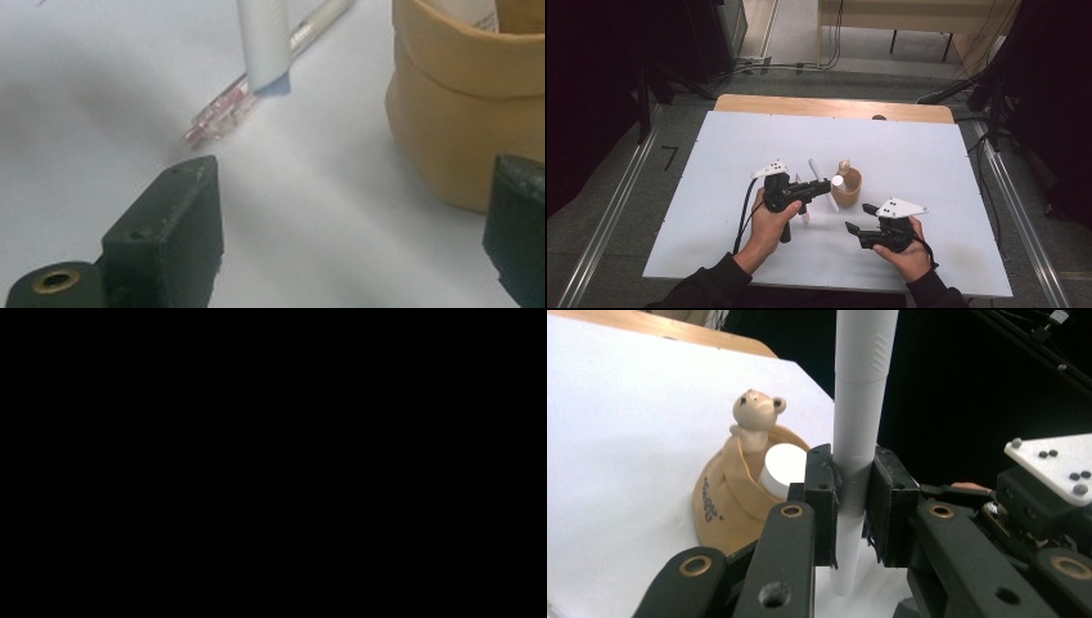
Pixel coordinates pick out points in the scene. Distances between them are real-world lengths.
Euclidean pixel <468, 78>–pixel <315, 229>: 7.9 cm.
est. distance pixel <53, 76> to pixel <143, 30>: 5.6 cm.
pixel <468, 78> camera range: 11.9 cm.
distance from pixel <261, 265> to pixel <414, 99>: 7.9 cm.
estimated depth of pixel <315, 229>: 17.0 cm.
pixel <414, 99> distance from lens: 14.4 cm.
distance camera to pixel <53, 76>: 26.8 cm.
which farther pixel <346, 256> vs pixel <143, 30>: Pixel <143, 30>.
